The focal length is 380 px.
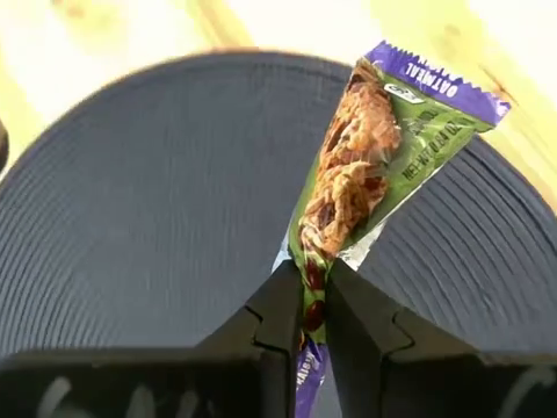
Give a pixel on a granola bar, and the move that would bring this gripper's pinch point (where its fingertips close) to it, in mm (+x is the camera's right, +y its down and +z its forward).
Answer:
[371,163], offset (16, -33, -3)

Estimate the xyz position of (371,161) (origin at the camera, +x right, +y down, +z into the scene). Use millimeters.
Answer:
(26, -13, 106)

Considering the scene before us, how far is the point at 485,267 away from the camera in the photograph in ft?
0.522

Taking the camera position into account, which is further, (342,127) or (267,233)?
(267,233)

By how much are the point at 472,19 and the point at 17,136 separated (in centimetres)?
25.1

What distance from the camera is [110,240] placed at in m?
0.203

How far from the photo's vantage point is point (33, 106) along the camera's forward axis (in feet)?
0.725

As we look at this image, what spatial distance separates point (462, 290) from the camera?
0.528 ft

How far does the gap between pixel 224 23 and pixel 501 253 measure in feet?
0.564

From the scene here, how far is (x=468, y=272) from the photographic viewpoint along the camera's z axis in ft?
0.529

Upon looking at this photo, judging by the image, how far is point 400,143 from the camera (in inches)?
4.22

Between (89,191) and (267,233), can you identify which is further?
(89,191)

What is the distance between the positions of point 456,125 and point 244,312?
0.079 meters

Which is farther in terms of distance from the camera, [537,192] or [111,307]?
[111,307]

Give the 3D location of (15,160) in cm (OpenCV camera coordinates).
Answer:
(-15.6, -2.8, 22.1)

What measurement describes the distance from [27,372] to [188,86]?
7.14 inches

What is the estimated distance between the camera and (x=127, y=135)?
0.203 m

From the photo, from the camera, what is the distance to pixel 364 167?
0.346ft
